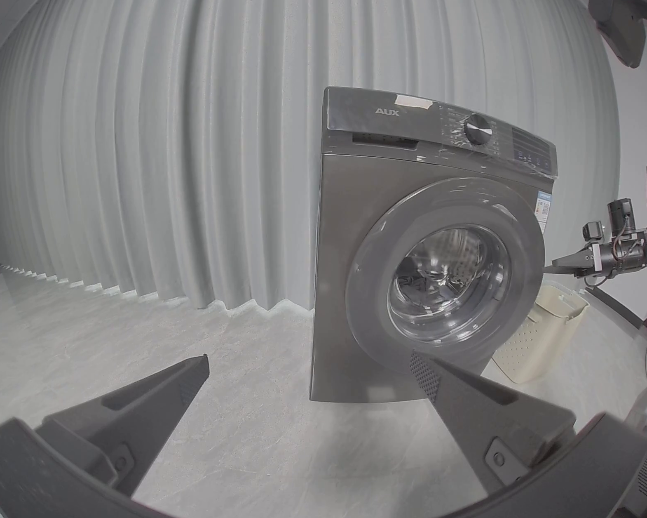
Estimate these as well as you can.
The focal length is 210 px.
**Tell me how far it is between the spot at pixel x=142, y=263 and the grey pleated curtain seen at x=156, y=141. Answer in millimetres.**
about 651 millimetres

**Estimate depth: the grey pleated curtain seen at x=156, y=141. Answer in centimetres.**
about 72.9 centimetres

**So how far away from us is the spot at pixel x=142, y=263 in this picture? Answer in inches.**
about 36.9 inches

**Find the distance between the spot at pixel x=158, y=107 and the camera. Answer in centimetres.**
about 66.8 centimetres

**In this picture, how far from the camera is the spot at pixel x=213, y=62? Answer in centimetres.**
about 59.9 centimetres

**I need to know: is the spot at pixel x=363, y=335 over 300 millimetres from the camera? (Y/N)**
Y

